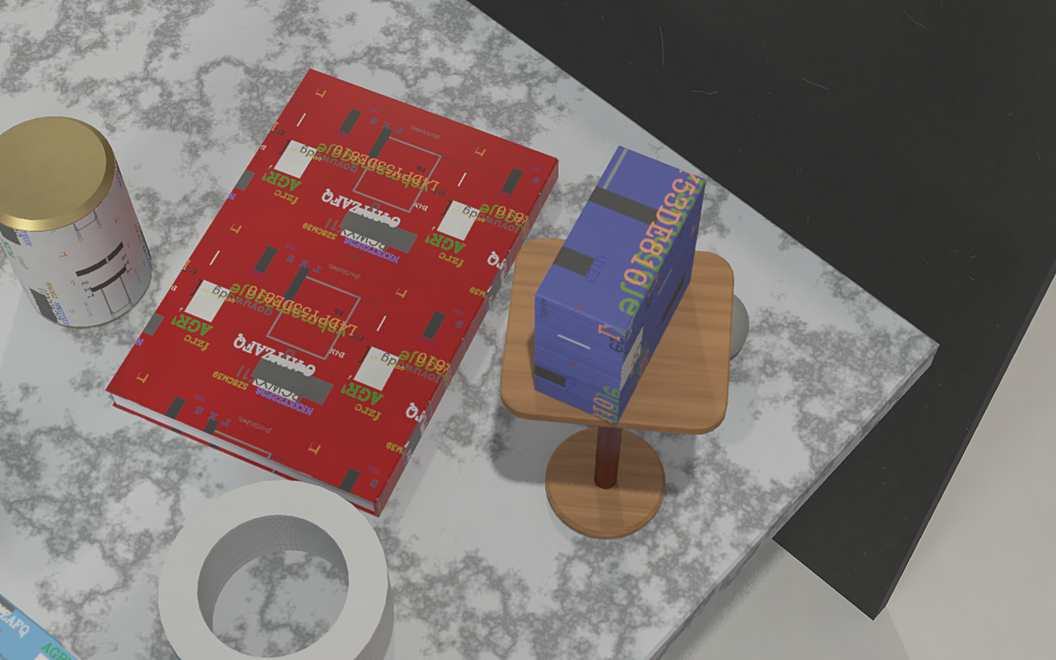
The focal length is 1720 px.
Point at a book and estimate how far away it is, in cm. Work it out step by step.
Pixel: (337, 289)
Edge pixels: (215, 219), (466, 351)
Apparent span = sqrt((466 - 215)^2 + (351 - 219)^2) = 284 px
Actual span: about 17.1 cm
Depth = focal length * actual span / apparent span = 1720 * 17.1 / 284 = 103.6 cm
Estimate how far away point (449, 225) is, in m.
1.003
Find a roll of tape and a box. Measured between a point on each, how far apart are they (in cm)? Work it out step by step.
Roll of tape: at (268, 530), depth: about 89.9 cm
Box: at (616, 284), depth: about 70.4 cm
Gap across the image: about 21.1 cm
Depth gap = 89.9 - 70.4 = 19.5 cm
Total distance = sqrt(gap across the image^2 + depth gap^2) = sqrt(21.1^2 + 19.5^2) = 28.7 cm
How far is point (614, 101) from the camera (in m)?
1.318
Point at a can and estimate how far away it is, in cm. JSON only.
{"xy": [70, 222], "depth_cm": 90.1}
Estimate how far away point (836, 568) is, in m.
1.605
